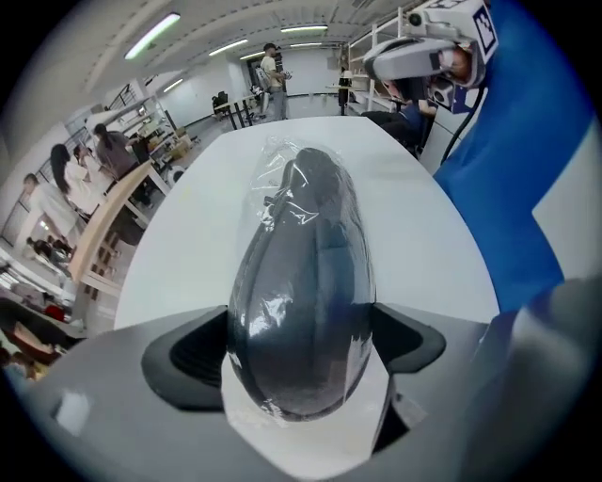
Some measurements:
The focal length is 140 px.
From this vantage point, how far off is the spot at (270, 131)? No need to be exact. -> It's about 424 millimetres away.
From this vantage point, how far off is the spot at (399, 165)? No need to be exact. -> It's about 257 millimetres away.
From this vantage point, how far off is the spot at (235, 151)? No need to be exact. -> It's about 367 millimetres away.
